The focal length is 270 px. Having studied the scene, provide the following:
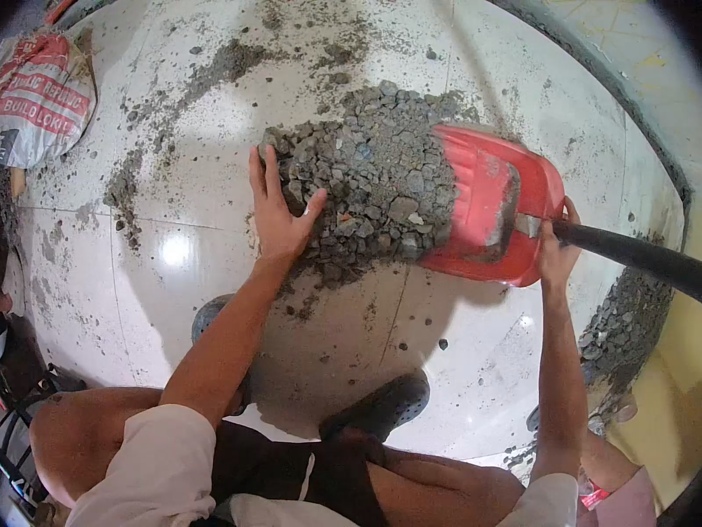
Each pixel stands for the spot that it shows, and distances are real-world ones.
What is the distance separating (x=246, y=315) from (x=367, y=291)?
216 millimetres

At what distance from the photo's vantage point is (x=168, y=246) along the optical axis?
41.0 cm

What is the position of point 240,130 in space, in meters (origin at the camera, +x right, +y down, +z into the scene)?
(-0.173, -0.215, 0.366)

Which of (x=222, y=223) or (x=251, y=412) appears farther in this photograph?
(x=251, y=412)

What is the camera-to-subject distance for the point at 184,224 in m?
0.40

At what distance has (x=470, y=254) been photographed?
44.3 cm

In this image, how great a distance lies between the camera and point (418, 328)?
489mm

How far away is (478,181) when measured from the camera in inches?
16.05

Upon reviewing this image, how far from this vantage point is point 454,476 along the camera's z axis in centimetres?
25.4

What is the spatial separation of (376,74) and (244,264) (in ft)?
1.27

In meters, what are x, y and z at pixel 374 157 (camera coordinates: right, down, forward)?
(0.036, -0.155, 0.372)

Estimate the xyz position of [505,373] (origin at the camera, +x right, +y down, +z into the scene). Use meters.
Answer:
(0.392, 0.268, 0.552)

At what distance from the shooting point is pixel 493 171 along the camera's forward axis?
0.40 m

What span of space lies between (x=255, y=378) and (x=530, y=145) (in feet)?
2.39

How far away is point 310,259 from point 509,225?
0.36 metres

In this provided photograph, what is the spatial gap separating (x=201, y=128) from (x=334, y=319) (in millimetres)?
410

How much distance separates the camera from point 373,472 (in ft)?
0.99

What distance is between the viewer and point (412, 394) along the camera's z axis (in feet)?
1.61

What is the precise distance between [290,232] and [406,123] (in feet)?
0.78
